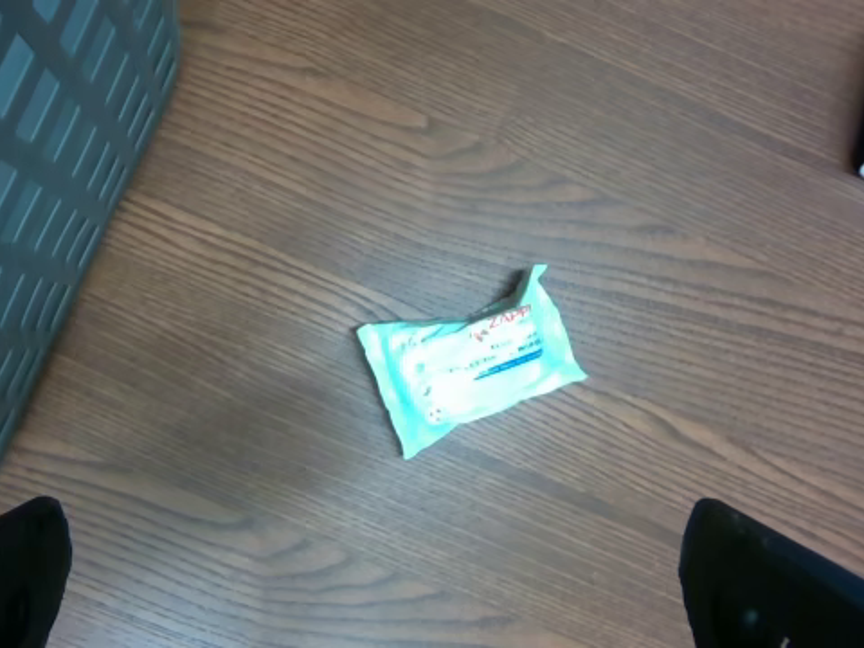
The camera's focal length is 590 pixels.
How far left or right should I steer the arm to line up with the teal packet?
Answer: Right 5.5 centimetres.
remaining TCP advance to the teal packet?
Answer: 23.2 centimetres.
